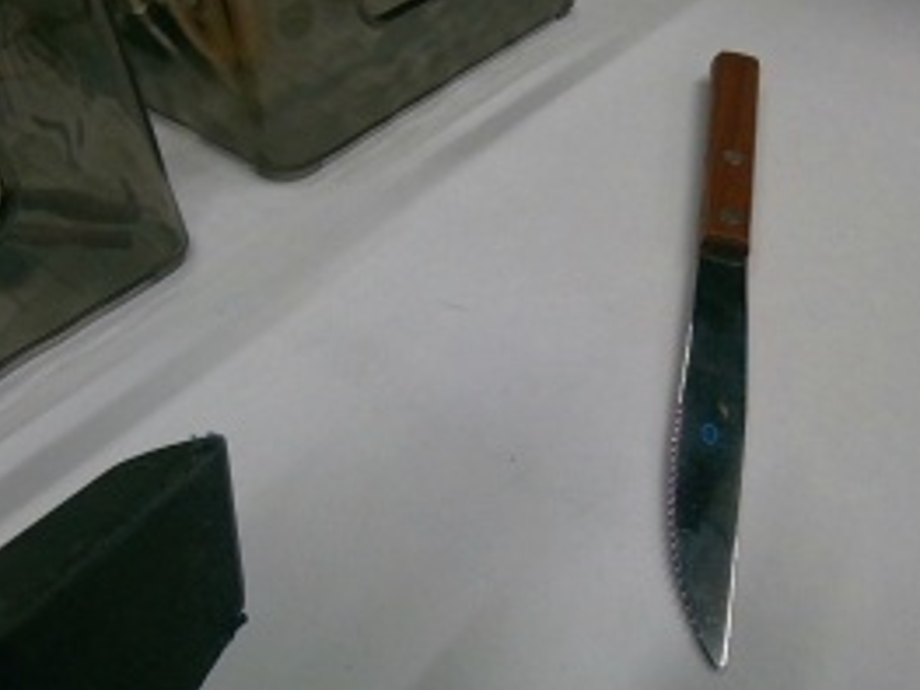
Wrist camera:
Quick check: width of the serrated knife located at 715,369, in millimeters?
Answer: Looks like 16 mm.
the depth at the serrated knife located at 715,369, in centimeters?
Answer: The serrated knife located at 715,369 sits about 17.5 cm away.
